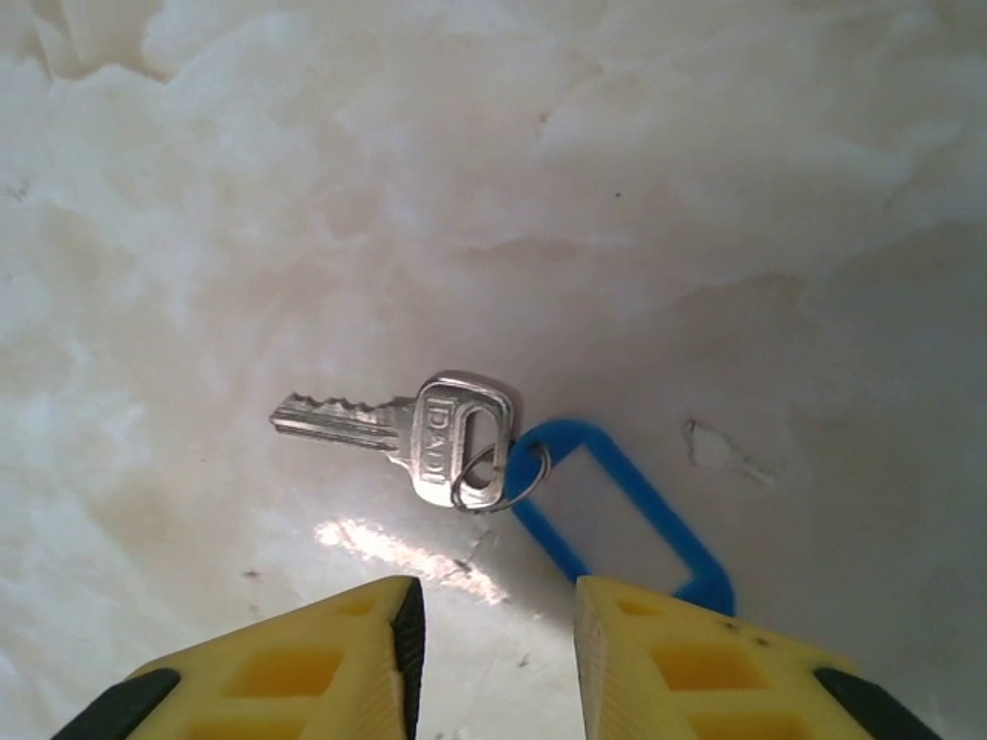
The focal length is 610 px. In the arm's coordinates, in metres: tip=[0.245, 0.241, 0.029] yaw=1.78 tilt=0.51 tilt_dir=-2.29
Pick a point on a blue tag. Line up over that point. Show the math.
Blue tag: at (707, 589)
Where the gripper would land: (532, 561)
Gap right in the image ≈ 0.030 m
Gap up in the image ≈ -0.001 m
Image right, in the arm's axes = (cos(yaw), sin(yaw)) = (cos(1.78), sin(1.78)) = (-0.208, 0.978)
Image up, in the arm's axes = (-sin(yaw), cos(yaw)) = (-0.978, -0.208)
Move = gap right * image right + gap up * image up = 0.030 * (-0.208, 0.978) + (-0.001) * (-0.978, -0.208) = (-0.005, 0.030) m
Goal = tip + move = (0.245, 0.241) + (-0.005, 0.030) = (0.240, 0.271) m
Distance to move = sqrt((-0.005)^2 + 0.030^2) = 0.030 m
Lined up to begin with (within 0.02 m)? 0.030 >= 0.02, so no
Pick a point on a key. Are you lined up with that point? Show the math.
Key: at (423, 430)
Where the gripper would land: (532, 561)
Gap right in the image ≈ -0.021 m
Gap up in the image ≈ 0.024 m
Image right, in the arm's axes = (cos(yaw), sin(yaw)) = (cos(1.78), sin(1.78)) = (-0.208, 0.978)
Image up, in the arm's axes = (-sin(yaw), cos(yaw)) = (-0.978, -0.208)
Move = gap right * image right + gap up * image up = -0.021 * (-0.208, 0.978) + 0.024 * (-0.978, -0.208) = (-0.019, -0.026) m
Goal = tip + move = (0.245, 0.241) + (-0.019, -0.026) = (0.226, 0.215) m
Distance to move = sqrt((-0.019)^2 + (-0.026)^2) = 0.032 m
Lined up (within 0.02 m)? 0.032 >= 0.02, so no
